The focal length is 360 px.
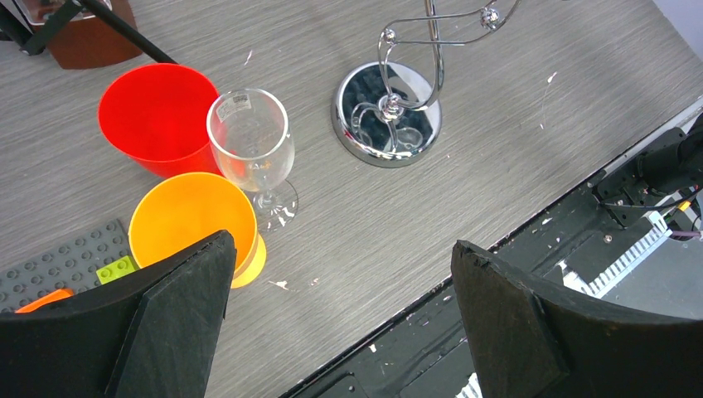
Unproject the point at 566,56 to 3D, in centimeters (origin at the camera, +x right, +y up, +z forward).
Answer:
(33.9, 22.5, 55.9)

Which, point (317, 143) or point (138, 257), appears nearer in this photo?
point (138, 257)

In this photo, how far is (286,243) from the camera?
1.367 feet

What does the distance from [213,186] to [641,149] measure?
2.004 feet

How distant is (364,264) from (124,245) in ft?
0.861

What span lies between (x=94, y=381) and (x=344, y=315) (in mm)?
357

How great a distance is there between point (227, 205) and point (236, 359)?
0.629 feet

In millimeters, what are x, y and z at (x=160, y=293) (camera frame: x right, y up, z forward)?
(-47, -23, 88)

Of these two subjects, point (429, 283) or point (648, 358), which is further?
point (429, 283)

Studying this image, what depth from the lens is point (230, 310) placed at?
389 mm

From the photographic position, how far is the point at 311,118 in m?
0.460

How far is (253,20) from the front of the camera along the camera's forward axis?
48.2 centimetres

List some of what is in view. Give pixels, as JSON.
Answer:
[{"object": "shiny chrome wire rack", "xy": [386, 117]}]

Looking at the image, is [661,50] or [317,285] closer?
[317,285]

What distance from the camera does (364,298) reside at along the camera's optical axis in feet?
1.366

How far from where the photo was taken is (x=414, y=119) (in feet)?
1.517

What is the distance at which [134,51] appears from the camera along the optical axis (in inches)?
17.14

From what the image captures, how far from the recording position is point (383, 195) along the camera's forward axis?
1.480 feet
